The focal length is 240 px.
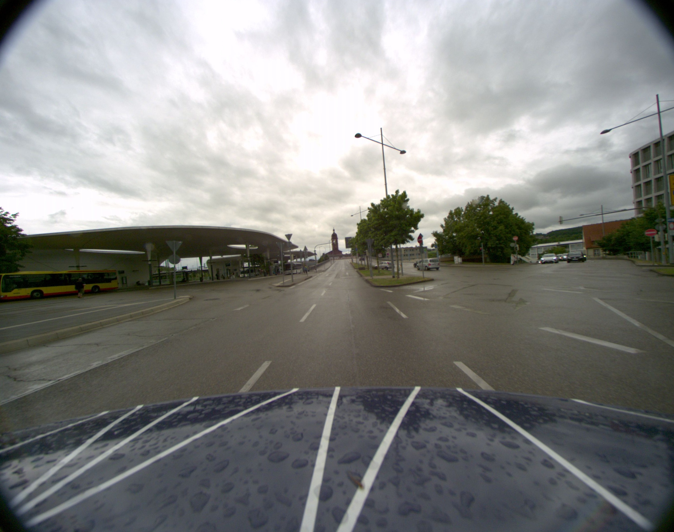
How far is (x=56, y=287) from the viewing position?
27.1m

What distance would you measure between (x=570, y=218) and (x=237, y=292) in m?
35.2

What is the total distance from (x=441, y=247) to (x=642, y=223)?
24830mm

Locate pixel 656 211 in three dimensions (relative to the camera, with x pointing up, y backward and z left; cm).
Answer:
(509, -2120, -2847)

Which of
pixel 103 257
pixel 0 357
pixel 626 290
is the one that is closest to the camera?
pixel 0 357

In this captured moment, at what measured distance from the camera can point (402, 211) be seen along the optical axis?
1760cm

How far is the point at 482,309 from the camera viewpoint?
25.0 feet

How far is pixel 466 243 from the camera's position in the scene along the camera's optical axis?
42429 millimetres

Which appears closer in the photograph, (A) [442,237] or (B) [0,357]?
(B) [0,357]

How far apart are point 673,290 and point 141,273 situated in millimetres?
75972

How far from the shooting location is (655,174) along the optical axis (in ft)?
162

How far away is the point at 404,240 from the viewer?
60.3ft

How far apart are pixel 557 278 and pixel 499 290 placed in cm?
696

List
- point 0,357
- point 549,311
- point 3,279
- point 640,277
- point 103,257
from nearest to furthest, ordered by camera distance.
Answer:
point 0,357 < point 549,311 < point 640,277 < point 3,279 < point 103,257

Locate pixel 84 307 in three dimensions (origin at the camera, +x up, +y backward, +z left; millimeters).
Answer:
(-2312, -13956, 14943)

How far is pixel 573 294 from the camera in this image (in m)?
9.40

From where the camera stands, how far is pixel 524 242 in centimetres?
4789

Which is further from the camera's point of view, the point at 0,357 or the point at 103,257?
the point at 103,257

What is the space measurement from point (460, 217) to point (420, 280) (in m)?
36.6

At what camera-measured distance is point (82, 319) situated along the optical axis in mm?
8904

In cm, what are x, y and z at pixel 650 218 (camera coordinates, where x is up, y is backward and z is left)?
(508, -2401, -3166)

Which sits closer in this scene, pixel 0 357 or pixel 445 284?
pixel 0 357

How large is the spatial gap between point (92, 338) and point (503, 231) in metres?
46.2
